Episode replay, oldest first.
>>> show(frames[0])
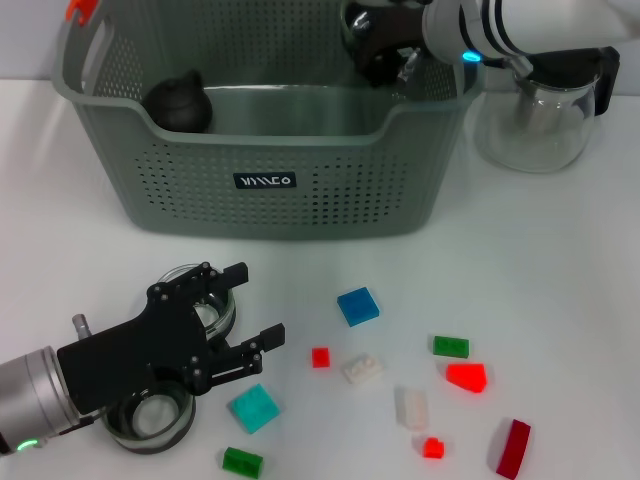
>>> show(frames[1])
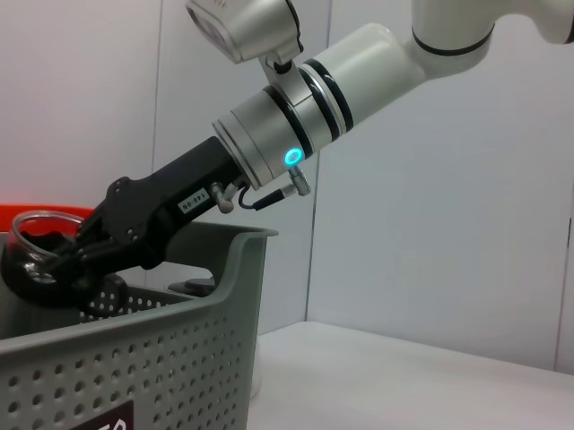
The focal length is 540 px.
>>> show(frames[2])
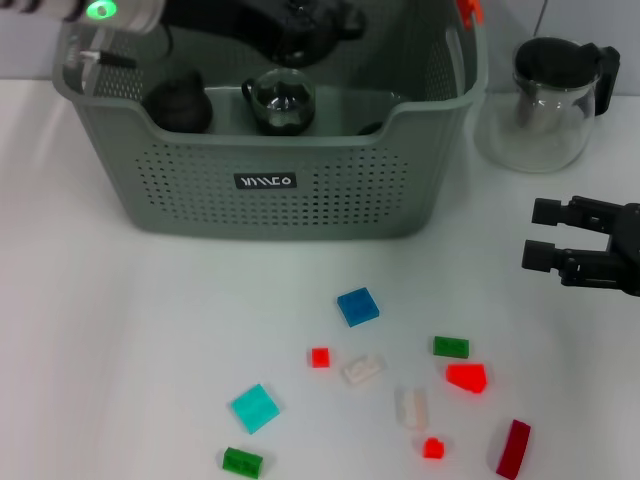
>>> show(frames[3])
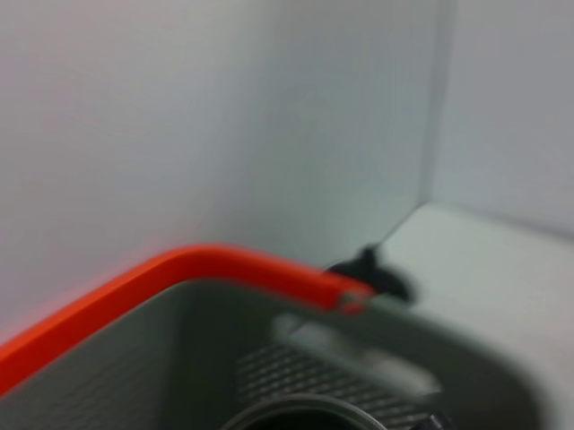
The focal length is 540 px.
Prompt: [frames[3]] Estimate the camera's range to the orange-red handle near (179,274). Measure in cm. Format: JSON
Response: {"result_cm": 38.3}

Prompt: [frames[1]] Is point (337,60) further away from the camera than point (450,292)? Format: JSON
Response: {"result": false}

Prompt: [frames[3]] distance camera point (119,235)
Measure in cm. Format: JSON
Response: {"result_cm": 35.3}

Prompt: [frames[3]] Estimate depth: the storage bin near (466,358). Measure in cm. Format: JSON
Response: {"result_cm": 31.0}

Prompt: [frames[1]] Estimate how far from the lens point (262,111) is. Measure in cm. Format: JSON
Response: {"result_cm": 40.1}

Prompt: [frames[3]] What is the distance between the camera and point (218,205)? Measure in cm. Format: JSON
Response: {"result_cm": 43.2}

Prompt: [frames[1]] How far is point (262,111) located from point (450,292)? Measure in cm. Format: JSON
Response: {"result_cm": 54.4}

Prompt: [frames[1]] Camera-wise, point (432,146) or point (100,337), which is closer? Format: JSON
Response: {"result": "point (100,337)"}

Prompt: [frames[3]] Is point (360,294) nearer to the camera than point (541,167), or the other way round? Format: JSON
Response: {"result": "point (360,294)"}

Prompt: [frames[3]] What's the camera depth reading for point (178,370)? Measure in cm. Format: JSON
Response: {"result_cm": 41.5}

